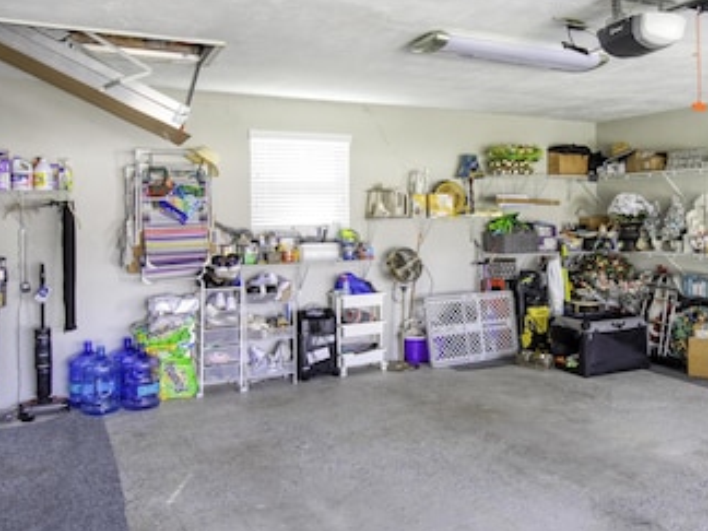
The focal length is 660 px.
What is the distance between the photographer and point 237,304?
618cm

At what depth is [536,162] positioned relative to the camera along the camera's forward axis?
284 inches

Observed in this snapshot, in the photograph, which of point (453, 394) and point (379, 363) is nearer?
point (453, 394)

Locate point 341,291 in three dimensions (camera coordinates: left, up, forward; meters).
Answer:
(0.08, -0.25, 6.50)

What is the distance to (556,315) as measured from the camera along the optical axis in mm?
6916

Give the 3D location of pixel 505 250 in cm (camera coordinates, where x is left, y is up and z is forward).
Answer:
(-164, 17, 691)

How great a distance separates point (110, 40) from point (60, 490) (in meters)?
2.69

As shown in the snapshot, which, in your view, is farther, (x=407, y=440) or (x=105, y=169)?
(x=105, y=169)

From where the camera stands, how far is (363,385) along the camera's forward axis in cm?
607

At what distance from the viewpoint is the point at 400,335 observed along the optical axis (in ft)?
22.9

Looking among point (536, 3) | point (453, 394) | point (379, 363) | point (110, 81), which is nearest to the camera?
point (536, 3)

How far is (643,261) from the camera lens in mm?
7181

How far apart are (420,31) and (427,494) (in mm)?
2646

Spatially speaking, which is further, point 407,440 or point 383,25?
point 407,440

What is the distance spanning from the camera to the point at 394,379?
6.28 metres

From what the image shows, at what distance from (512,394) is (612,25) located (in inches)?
136

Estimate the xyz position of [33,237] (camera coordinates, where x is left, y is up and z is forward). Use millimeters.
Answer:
(2533, 242, 5710)

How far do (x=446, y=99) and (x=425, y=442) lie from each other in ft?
10.8

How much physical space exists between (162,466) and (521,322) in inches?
163

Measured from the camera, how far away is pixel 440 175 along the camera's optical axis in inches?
277

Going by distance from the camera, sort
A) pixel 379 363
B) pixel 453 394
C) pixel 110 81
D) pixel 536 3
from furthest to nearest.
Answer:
pixel 379 363, pixel 453 394, pixel 110 81, pixel 536 3

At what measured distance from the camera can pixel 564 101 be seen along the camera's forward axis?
242 inches

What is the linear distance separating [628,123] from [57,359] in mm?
6273
